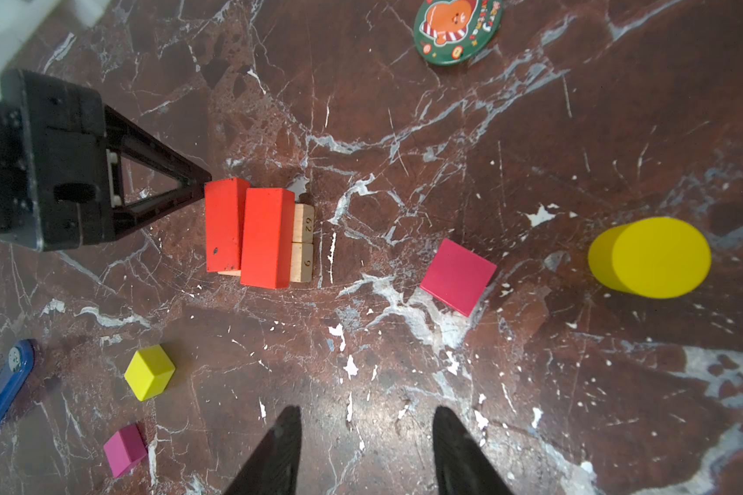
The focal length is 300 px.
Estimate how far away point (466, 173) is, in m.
0.173
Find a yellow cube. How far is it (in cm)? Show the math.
Position in the image: (151, 368)
Opposite edges: (135, 351), (162, 391)
Apparent size = sqrt((162 - 135)**2 + (391 - 351)**2) = 48 px
Real size ~ 4.0 cm
Depth = focal length * real size / apparent size = 300 * 4.0 / 48 = 25.0 cm
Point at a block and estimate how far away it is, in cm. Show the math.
Position in the image: (459, 272)
Opposite edges: (431, 263), (482, 291)
Apparent size = sqrt((482 - 431)**2 + (291 - 263)**2) = 58 px
Real size ~ 3.0 cm
Depth = focal length * real size / apparent size = 300 * 3.0 / 58 = 15.5 cm
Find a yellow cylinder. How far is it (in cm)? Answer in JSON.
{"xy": [649, 256], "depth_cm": 11.7}
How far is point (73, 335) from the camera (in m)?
0.324
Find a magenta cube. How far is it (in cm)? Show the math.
Position in the image: (125, 450)
Opposite edges: (107, 457), (143, 443)
Apparent size = sqrt((143 - 107)**2 + (457 - 443)**2) = 39 px
Real size ~ 3.4 cm
Depth = focal length * real size / apparent size = 300 * 3.4 / 39 = 26.2 cm
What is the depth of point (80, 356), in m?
0.318
